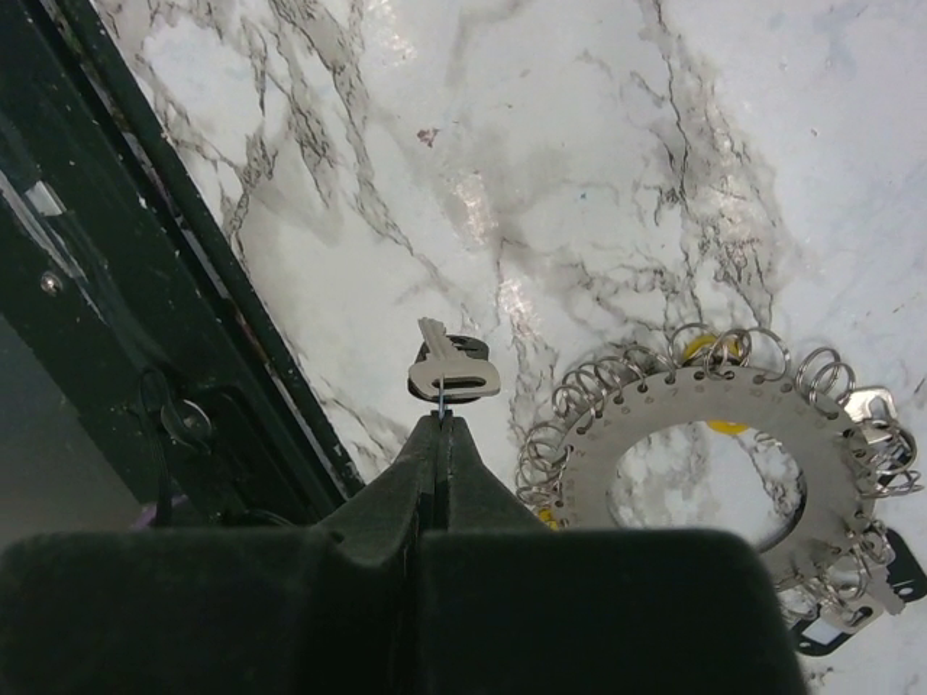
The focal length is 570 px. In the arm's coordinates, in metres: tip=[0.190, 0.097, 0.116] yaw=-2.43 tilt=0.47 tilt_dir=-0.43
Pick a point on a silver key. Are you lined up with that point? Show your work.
Silver key: pixel (468, 377)
Where the gripper would land: (453, 404)
Gap right in the image ~ 0.004 m
Gap up in the image ~ 0.007 m
Image right, in the arm's axes = (cos(yaw), sin(yaw)) = (cos(-2.43), sin(-2.43)) = (-0.757, -0.653)
Image up, in the arm's axes = (-sin(yaw), cos(yaw)) = (0.653, -0.757)
Move = gap right * image right + gap up * image up = 0.004 * (-0.757, -0.653) + 0.007 * (0.653, -0.757) = (0.002, -0.008) m
New position = tip + move = (0.190, 0.097) + (0.002, -0.008) = (0.192, 0.089) m
Length of the move = sqrt(0.002**2 + (-0.008)**2) = 0.008 m
Lined up (within 0.02 m)? 0.008 < 0.02, so yes
